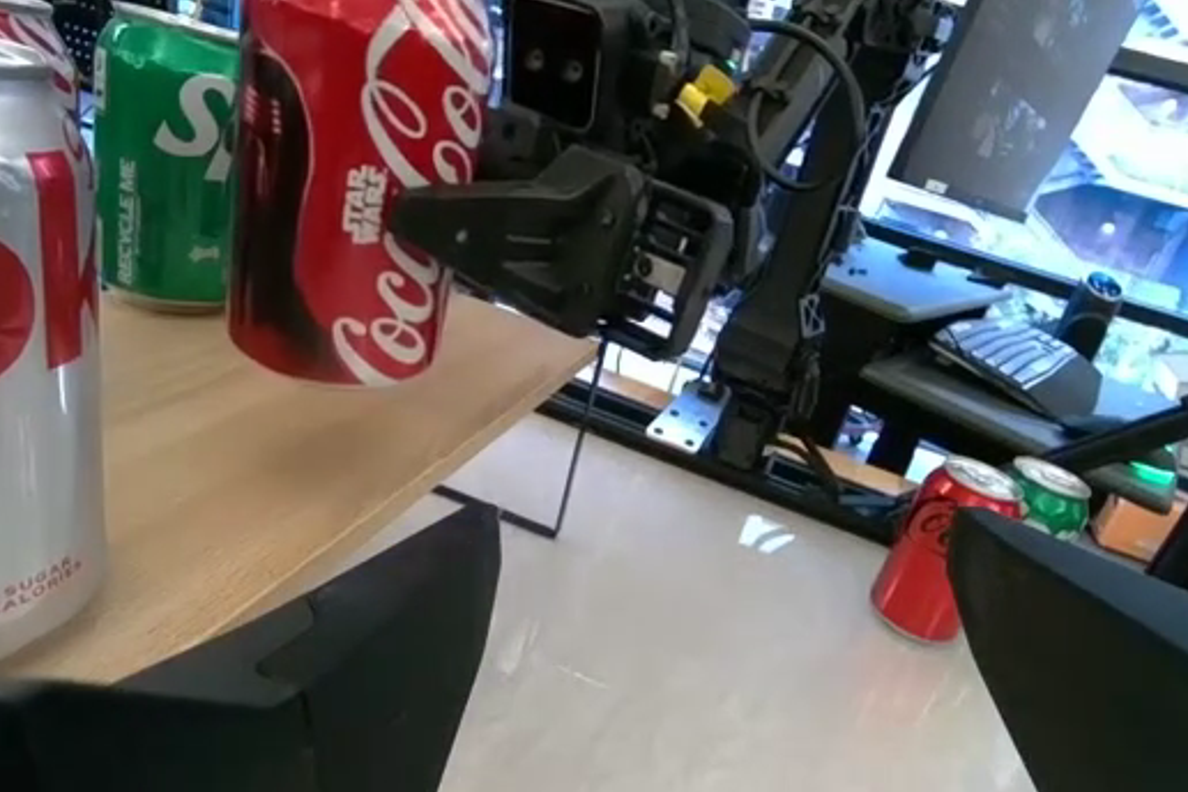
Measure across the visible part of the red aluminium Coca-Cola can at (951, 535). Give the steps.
Real size ≈ 13.1 cm
Endpoints: (901, 631), (989, 465)
Apparent size = √((989 − 901)² + (631 − 465)²) = 188 px
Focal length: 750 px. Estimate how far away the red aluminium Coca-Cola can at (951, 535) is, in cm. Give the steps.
Depth = focal length × real size ÷ apparent size = 750 × 13.1 ÷ 188 = 52.3 cm
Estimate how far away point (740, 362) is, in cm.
62.7
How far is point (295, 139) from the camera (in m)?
0.186
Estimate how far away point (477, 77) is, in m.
0.201
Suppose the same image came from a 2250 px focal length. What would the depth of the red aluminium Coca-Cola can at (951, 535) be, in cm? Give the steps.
Depth = focal length × real size ÷ apparent size = 2250 × 13.1 ÷ 188 = 156.8 cm
